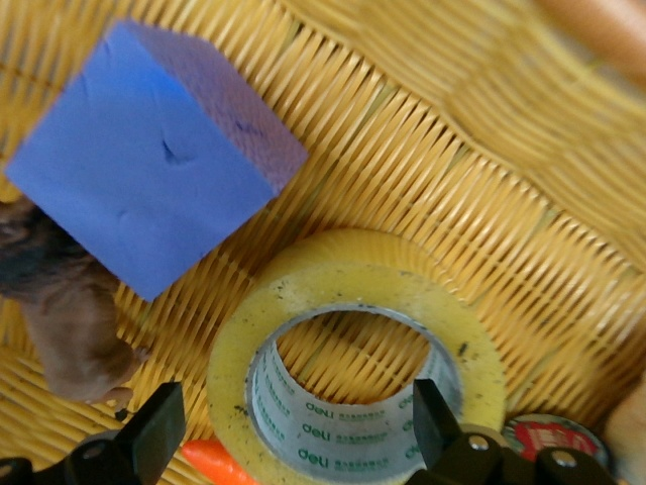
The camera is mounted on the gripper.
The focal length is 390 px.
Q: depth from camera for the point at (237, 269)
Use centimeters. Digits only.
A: 18.2
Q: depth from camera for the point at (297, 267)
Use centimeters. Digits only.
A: 13.3
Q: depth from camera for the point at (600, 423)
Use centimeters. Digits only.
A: 18.4
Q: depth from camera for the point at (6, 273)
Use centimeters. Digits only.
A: 12.0
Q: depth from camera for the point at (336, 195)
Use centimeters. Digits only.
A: 16.8
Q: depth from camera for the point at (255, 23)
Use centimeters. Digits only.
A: 14.9
